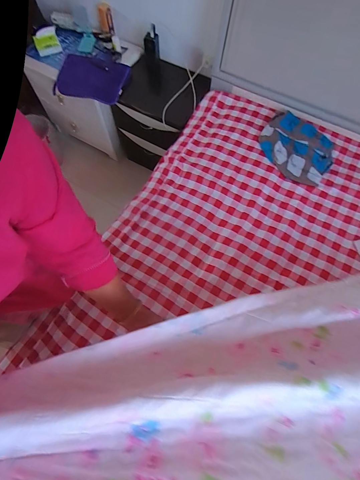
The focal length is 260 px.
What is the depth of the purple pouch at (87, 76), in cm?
115.9
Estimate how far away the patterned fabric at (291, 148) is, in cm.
92.7
